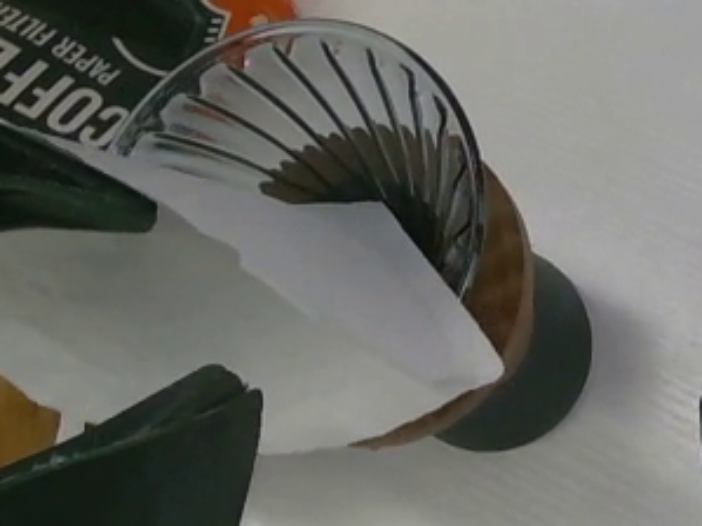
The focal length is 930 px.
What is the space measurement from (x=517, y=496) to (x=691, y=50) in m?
0.212

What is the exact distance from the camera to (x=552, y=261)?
40.0 centimetres

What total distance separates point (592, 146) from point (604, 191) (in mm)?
22

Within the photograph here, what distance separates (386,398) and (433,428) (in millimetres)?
49

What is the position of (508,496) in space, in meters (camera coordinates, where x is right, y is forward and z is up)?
(0.067, 0.384, -0.099)

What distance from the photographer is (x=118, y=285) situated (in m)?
0.234

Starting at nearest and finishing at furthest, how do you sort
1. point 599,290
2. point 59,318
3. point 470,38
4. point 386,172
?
point 59,318 < point 386,172 < point 599,290 < point 470,38

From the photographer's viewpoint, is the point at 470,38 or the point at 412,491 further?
the point at 470,38

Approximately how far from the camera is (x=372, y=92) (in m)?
0.240

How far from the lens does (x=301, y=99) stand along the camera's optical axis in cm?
25.5

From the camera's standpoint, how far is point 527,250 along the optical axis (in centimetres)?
26.5

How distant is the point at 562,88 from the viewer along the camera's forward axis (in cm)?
41.9

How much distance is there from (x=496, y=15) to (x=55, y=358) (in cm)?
28.6

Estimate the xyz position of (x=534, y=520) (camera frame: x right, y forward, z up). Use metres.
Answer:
(0.076, 0.377, -0.107)

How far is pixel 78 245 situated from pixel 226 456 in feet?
0.370

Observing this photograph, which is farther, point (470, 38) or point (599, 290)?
point (470, 38)

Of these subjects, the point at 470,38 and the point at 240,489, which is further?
the point at 470,38

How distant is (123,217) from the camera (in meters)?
0.223

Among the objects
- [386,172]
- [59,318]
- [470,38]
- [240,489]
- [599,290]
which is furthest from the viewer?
[470,38]

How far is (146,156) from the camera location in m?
0.256

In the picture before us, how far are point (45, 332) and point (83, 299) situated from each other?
1.3 centimetres

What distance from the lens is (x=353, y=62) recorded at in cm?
23.8

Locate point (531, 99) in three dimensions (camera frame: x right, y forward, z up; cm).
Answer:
(8.5, 42.4, 7.6)
